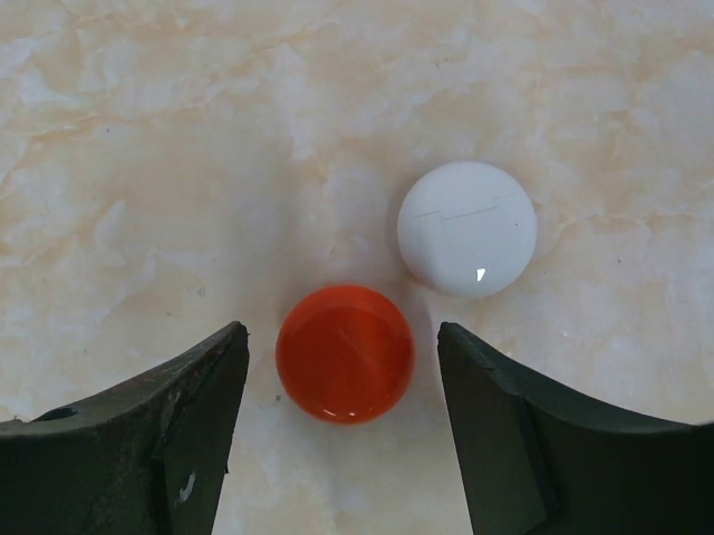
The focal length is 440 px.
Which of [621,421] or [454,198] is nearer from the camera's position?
[621,421]

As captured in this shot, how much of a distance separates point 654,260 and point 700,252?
1.8cm

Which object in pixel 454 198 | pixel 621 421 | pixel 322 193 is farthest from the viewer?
pixel 322 193

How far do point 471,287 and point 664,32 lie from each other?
133mm

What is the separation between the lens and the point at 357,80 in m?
0.176

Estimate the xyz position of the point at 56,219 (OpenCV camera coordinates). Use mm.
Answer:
(-121, -21, 174)

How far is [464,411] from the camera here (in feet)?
0.374

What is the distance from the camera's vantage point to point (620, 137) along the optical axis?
0.562 feet

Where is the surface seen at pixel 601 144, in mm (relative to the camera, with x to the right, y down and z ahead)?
(97, -50, 171)

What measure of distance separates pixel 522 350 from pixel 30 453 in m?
0.154

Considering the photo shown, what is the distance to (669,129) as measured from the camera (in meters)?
0.171

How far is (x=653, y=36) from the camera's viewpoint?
0.174 meters

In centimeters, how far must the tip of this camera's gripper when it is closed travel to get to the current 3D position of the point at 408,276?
3.6

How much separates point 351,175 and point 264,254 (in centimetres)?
4.6

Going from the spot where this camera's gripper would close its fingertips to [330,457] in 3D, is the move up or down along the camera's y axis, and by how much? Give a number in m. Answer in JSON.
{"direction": "down", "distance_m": 0.050}

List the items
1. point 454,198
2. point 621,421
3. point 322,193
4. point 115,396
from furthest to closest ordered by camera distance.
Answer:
point 322,193 → point 454,198 → point 115,396 → point 621,421

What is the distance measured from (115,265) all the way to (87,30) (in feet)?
0.329

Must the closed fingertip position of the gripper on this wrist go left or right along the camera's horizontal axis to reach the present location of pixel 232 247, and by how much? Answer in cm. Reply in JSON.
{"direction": "left", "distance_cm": 4.5}

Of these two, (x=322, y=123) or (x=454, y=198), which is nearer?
(x=454, y=198)

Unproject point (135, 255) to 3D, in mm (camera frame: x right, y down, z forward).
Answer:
(-88, -6, 172)

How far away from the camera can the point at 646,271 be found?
16.7cm

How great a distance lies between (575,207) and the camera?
170mm

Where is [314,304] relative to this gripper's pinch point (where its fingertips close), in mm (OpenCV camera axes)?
(-11, -9, 1)

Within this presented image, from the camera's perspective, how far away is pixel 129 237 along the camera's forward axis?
17.3cm

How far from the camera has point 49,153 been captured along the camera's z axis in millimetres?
177

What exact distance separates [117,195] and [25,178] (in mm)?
40

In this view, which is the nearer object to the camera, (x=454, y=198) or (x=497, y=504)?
(x=497, y=504)
